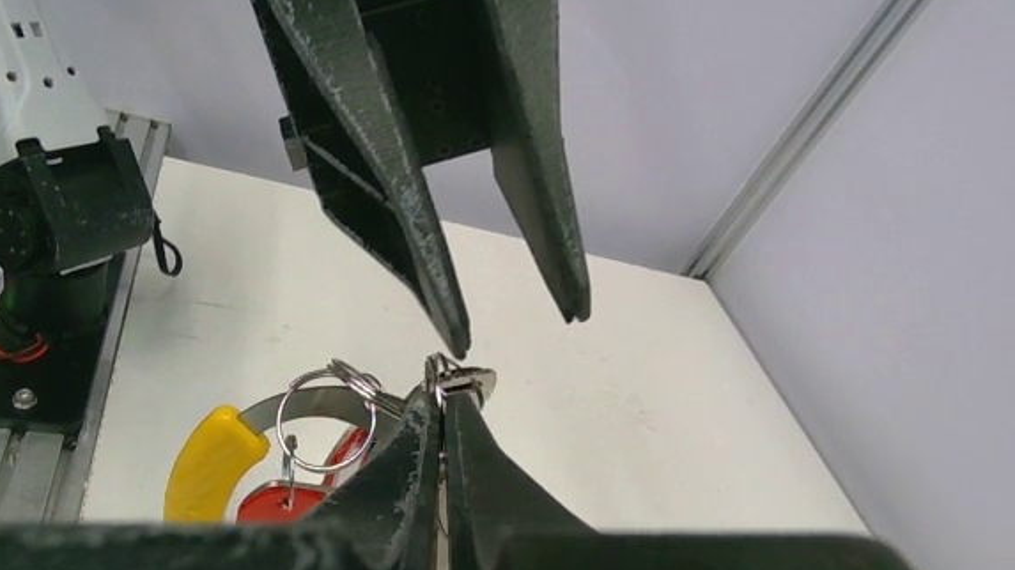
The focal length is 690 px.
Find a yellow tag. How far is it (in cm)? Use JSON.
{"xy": [222, 450], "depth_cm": 16.9}
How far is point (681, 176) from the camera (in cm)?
88.9
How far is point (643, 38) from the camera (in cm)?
75.1
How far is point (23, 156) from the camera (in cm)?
37.7
